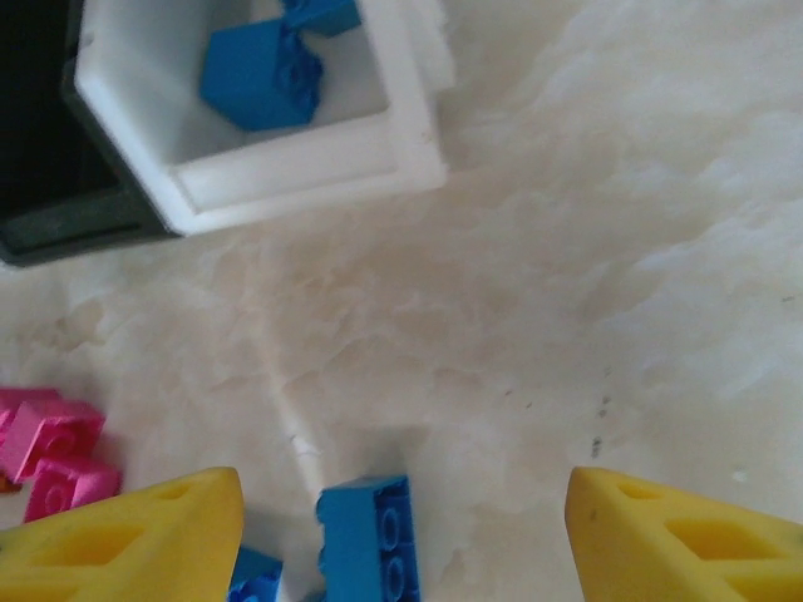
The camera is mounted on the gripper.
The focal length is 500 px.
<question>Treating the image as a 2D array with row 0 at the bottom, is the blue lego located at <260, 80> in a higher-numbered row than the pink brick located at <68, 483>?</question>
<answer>yes</answer>
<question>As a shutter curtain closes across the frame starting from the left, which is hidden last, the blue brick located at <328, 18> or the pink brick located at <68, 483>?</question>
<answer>the blue brick</answer>
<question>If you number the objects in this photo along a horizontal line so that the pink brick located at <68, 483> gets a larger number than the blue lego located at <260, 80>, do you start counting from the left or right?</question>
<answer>right</answer>
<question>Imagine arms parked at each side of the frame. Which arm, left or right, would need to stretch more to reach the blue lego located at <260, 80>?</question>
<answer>right</answer>
